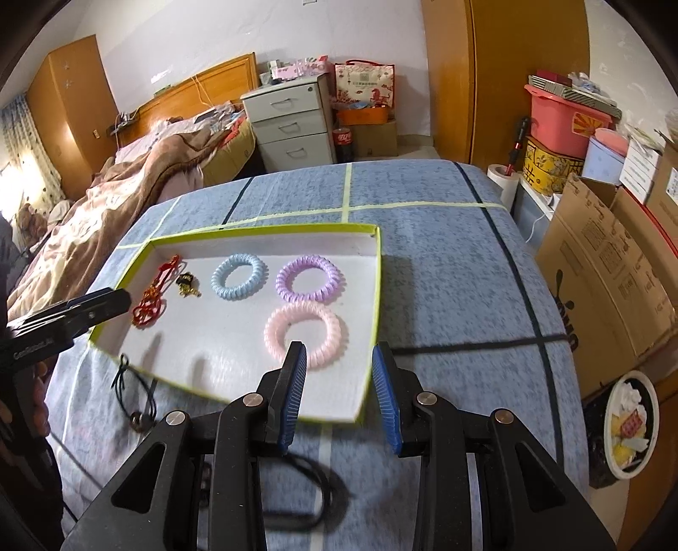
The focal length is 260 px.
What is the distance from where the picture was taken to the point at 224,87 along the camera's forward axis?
3.982 ft

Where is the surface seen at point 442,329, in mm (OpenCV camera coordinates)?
(74, 32, 171)

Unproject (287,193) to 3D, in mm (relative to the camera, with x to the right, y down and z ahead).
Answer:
(-65, -119, 321)

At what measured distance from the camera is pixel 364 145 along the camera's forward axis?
141.0 cm

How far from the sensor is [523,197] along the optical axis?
0.771 metres

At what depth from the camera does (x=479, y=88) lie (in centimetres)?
60.8

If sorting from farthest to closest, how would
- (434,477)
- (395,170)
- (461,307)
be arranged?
(395,170)
(461,307)
(434,477)

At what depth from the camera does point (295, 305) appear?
19.2 centimetres

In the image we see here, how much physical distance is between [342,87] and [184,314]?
59.75 inches

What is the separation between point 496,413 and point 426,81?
179.6 cm

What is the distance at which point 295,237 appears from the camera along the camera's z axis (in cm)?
22.9

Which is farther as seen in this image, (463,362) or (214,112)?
(214,112)

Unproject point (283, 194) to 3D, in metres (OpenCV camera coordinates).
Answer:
(-0.070, -0.117, 0.319)

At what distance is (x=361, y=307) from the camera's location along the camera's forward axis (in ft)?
0.637

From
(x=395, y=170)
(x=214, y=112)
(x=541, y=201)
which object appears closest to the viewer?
(x=395, y=170)

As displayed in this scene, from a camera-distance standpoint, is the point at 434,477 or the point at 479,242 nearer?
the point at 434,477

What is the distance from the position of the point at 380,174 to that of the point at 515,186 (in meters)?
0.807

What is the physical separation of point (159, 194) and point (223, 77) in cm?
119.2

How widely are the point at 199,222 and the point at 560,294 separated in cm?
76.3

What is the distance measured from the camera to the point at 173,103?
1.268 m

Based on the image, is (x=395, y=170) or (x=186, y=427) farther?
(x=395, y=170)

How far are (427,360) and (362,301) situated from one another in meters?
0.067

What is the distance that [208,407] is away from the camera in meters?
0.158
